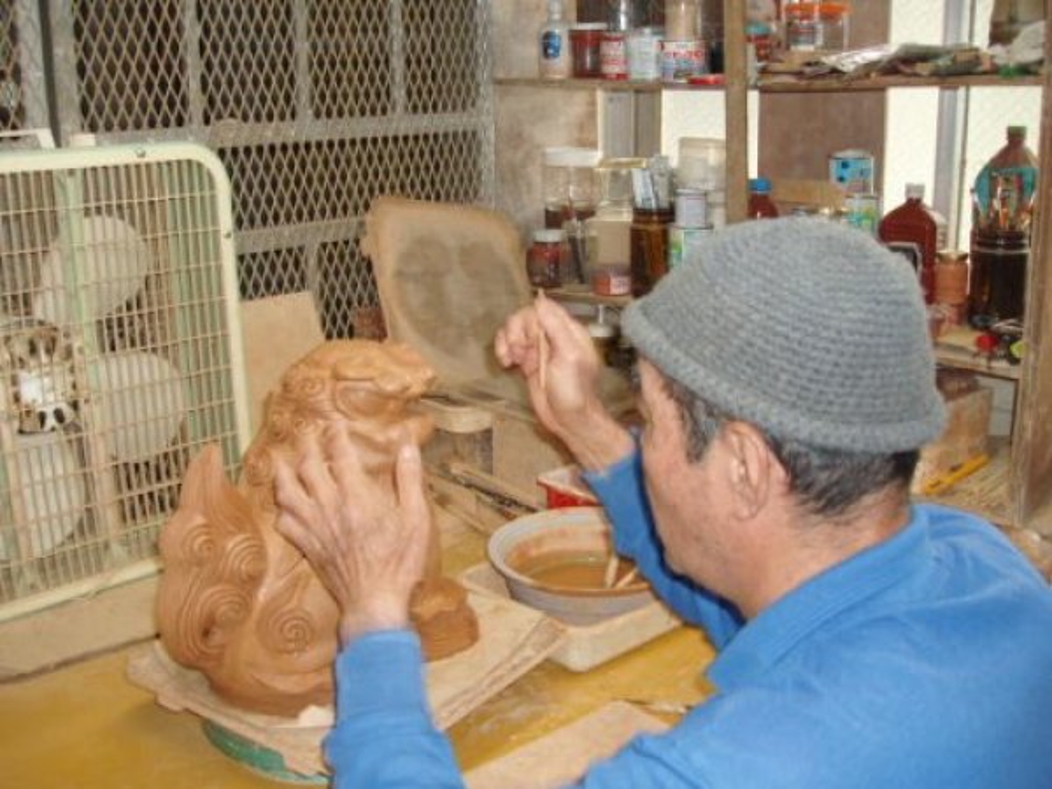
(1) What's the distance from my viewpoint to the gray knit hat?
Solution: 1.40 metres.
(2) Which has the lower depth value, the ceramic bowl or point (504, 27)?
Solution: The ceramic bowl.
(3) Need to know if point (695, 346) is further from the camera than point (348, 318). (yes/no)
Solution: No.
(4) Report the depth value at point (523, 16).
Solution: 2.93 metres.
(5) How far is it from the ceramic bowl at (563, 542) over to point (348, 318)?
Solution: 0.70 metres.
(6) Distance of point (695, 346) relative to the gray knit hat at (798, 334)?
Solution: 0.08 metres.
